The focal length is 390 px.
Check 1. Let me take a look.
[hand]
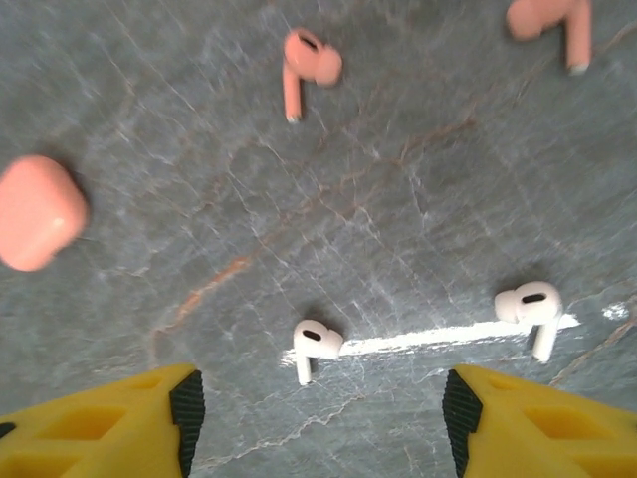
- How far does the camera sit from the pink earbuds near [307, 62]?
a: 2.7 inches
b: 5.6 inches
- b
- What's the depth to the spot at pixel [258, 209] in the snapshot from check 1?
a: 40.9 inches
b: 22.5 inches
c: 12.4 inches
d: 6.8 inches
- d
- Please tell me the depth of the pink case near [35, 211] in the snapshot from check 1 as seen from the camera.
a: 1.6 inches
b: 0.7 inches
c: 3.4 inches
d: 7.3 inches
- d
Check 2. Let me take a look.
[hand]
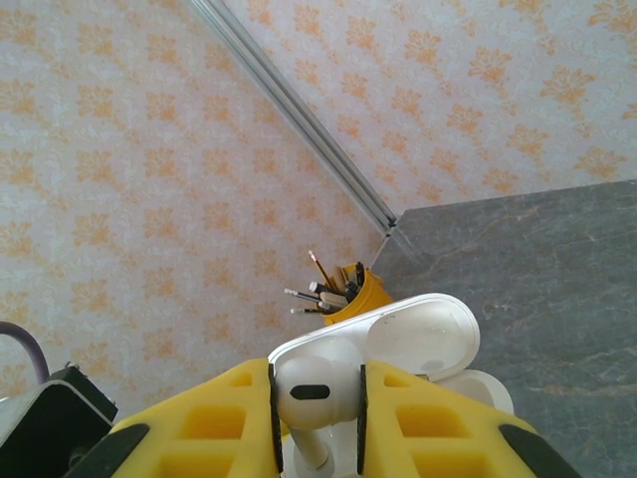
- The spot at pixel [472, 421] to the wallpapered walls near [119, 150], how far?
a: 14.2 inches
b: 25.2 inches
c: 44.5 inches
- b
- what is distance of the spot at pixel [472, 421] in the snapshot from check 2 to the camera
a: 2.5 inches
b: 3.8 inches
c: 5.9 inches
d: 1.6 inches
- a
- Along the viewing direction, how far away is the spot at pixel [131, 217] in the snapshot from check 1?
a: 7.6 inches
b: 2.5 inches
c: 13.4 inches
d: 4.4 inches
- a
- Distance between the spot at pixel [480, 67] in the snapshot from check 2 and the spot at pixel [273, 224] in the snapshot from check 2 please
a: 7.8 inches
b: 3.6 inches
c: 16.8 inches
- c
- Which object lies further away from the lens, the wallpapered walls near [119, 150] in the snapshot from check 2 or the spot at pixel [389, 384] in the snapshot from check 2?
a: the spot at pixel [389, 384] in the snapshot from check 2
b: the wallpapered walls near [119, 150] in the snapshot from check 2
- b
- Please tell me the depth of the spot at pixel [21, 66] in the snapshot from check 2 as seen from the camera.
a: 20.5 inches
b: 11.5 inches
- a
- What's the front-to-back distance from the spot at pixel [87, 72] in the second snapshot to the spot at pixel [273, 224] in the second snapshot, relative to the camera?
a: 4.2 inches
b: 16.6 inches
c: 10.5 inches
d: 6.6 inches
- d
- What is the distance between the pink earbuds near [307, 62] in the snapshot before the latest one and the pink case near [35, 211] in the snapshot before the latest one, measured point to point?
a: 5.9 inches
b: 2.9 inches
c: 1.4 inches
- a
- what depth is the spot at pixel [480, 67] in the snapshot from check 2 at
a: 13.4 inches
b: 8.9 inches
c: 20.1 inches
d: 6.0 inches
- c
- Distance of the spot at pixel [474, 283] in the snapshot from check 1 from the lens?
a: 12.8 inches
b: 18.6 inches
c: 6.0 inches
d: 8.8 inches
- c
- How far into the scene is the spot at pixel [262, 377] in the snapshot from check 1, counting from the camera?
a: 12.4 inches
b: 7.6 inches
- b
